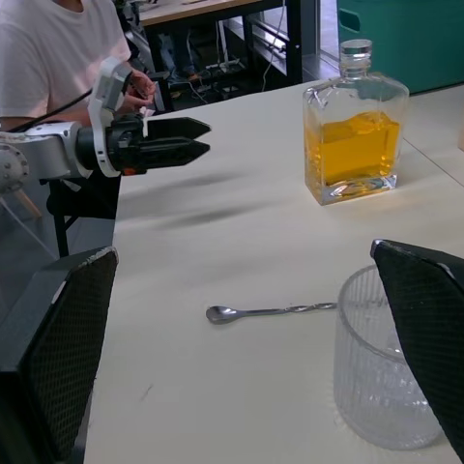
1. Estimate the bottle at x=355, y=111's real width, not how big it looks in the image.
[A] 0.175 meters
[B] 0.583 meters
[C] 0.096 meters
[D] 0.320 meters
C
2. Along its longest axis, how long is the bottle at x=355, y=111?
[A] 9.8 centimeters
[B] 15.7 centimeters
B
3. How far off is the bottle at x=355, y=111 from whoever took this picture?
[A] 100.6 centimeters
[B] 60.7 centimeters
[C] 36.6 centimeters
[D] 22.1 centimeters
C
